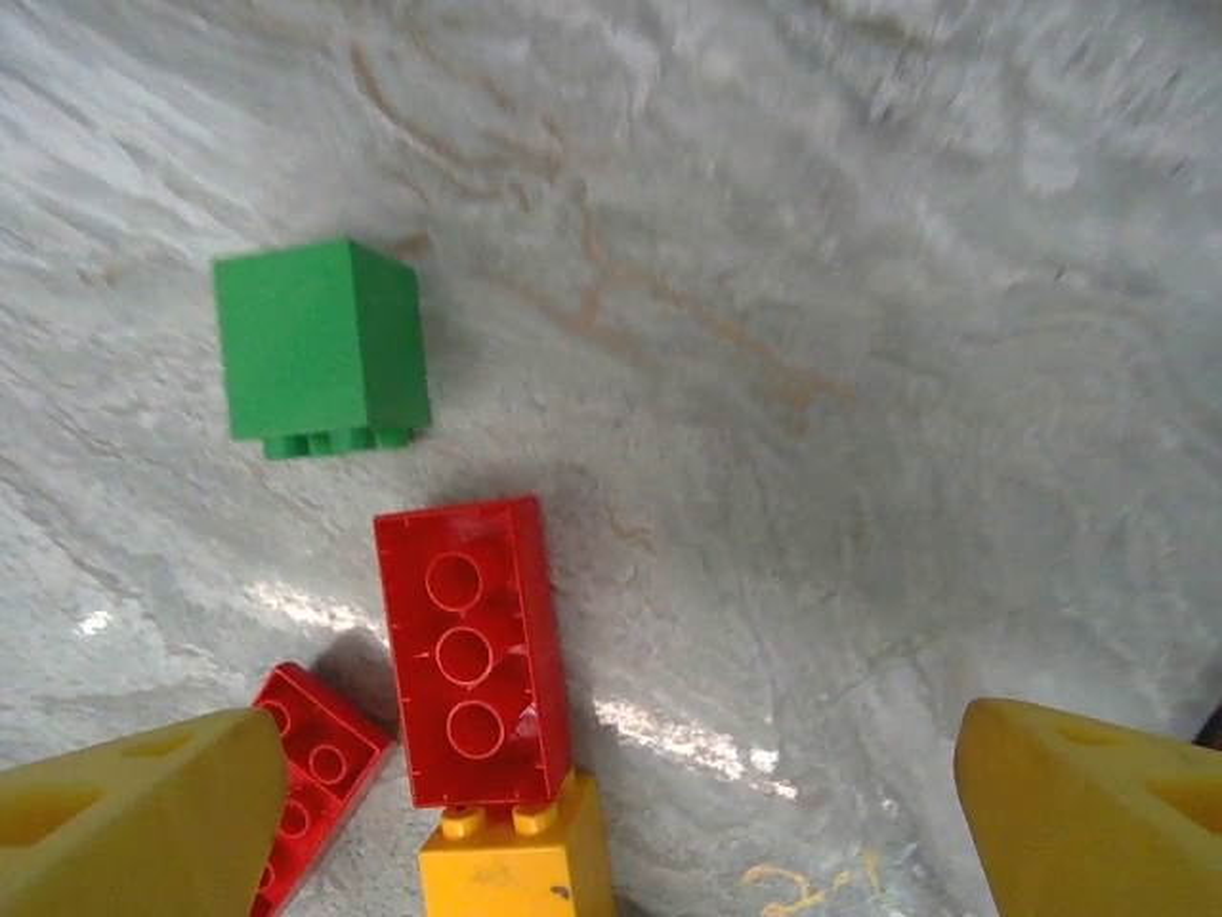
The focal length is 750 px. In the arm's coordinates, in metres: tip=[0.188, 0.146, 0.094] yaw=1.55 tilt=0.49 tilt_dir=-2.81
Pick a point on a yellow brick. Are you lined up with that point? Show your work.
Yellow brick: pixel (531, 860)
Spot straight below the gripper: (683, 618)
Error right in the picture ≈ -0.028 m
Error up in the picture ≈ -0.043 m
Picture right, in the arm's axes = (cos(yaw), sin(yaw)) = (cos(1.55), sin(1.55)) = (0.021, 1.000)
Picture up, in the arm's axes = (-sin(yaw), cos(yaw)) = (-1.000, 0.021)
Move = error right × picture right + error up × picture up = -0.028 × (0.021, 1.000) + (-0.043) × (-1.000, 0.021) = (0.042, -0.029) m
Target = tip + move = (0.188, 0.146) + (0.042, -0.029) = (0.230, 0.117) m
Length of the move = √(0.042² + (-0.029)²) = 0.051 m
Lined up (within 0.02 m)? 0.051 ≥ 0.02, so no
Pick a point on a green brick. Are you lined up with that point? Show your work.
Green brick: pixel (319, 319)
Spot straight below the gripper: (683, 618)
Error right in the picture ≈ -0.069 m
Error up in the picture ≈ 0.066 m
Picture right, in the arm's axes = (cos(yaw), sin(yaw)) = (cos(1.55), sin(1.55)) = (0.021, 1.000)
Picture up, in the arm's axes = (-sin(yaw), cos(yaw)) = (-1.000, 0.021)
Move = error right × picture right + error up × picture up = -0.069 × (0.021, 1.000) + 0.066 × (-1.000, 0.021) = (-0.067, -0.068) m
Target = tip + move = (0.188, 0.146) + (-0.067, -0.068) = (0.121, 0.078) m
Length of the move = √((-0.067)² + (-0.068)²) = 0.095 m
Lined up (within 0.02 m)? 0.095 ≥ 0.02, so no
